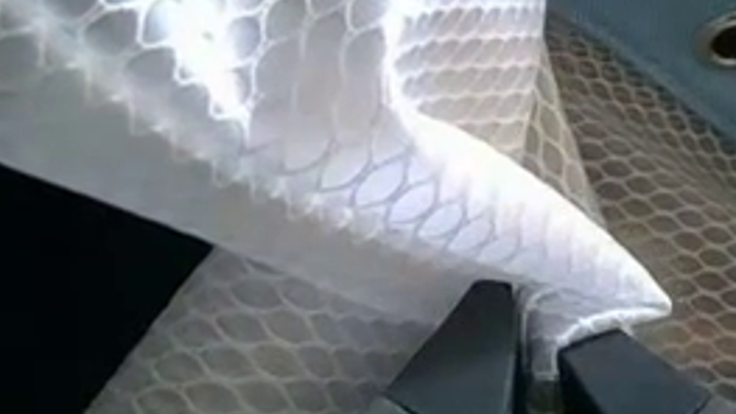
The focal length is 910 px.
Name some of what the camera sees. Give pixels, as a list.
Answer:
- mesh pouch [188,29]

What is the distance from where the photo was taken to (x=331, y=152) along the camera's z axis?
8.9 centimetres

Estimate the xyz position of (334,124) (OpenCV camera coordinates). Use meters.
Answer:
(-0.003, -0.008, 0.090)

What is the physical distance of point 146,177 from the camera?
0.286 ft

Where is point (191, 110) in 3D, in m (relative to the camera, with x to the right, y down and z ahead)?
(-0.016, -0.009, 0.086)

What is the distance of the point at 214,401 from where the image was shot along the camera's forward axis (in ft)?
0.309

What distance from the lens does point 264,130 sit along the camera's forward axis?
8.8cm

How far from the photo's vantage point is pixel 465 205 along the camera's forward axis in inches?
3.62

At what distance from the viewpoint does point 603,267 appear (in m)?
0.098

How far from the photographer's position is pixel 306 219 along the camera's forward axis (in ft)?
0.295

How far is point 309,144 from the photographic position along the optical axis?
8.9cm
